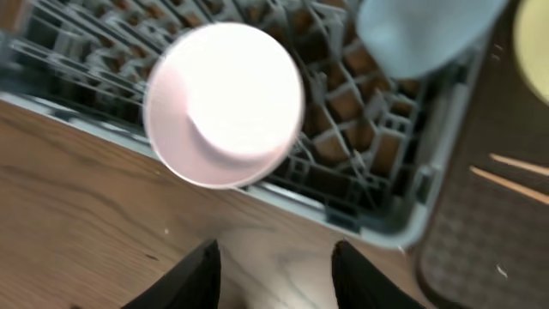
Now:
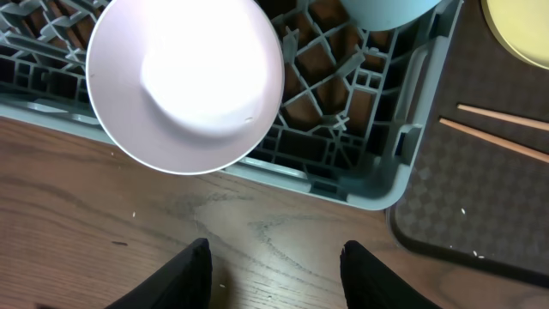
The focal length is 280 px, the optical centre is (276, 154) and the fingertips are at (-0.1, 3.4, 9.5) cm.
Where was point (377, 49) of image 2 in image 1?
[405, 96]
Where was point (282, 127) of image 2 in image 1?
[309, 162]
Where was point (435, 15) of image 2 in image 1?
[458, 67]
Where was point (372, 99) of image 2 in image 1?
[399, 142]
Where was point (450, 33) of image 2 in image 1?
[469, 82]
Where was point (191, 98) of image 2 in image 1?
[227, 126]
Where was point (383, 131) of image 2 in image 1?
[407, 174]
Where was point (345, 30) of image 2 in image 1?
[375, 78]
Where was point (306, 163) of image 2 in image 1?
[329, 198]
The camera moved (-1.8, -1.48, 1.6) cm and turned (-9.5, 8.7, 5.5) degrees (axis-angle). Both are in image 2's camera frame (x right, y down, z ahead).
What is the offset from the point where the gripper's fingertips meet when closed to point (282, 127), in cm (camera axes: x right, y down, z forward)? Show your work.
Match in image 1: (309, 162)
Lens distortion: small
Without the rotation = (309, 162) rotated by (9.5, -8.7, -5.5) degrees = (265, 114)
Disparity in x = 265 − 282 = -17 px
Pixels from centre = 265 − 276 = -11 px
Depth = (focal length × move right − pixels from centre × move ahead) / disparity = (280 × (-1.8) − (-11) × 1.6) / (-17) = (-504 − (-17.6)) / (-17) = -486.4 / (-17) = 28.6 cm
Right of the camera = (x − centre x) × depth / focal length = (282 − 276) × 28.6 / 280 = 0.6 cm
Down from the camera = (y − centre y) × depth / focal length = (127 − 154) × 28.6 / 280 = -2.8 cm
From the fingertips = (right, down, depth) − fingertips = (0.6, -2.8, 28.6) − (-0.1, 3.4, 9.5) = (0.7, -6.2, 19.1) cm
Between the fingers? no
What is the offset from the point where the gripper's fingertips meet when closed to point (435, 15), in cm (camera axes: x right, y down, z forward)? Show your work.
Match in image 1: (458, 67)
Lens distortion: small
Without the rotation = (458, 67) rotated by (9.5, -8.7, -5.5) degrees = (402, 7)
Disparity in x = 402 − 435 = -33 px
Pixels from centre = 402 − 276 = 126 px
Depth = (focal length × move right − pixels from centre × move ahead) / disparity = (280 × (-1.8) − 126 × 1.6) / (-33) = (-504 − 201.6) / (-33) = -705.6 / (-33) = 21.4 cm
Right of the camera ≈ 12.3 cm
Down from the camera ≈ -10.8 cm
From the fingertips = (right, down, depth) − fingertips = (12.3, -10.8, 21.4) − (-0.1, 3.4, 9.5) = (12.4, -14.2, 11.9) cm
Between the fingers? no
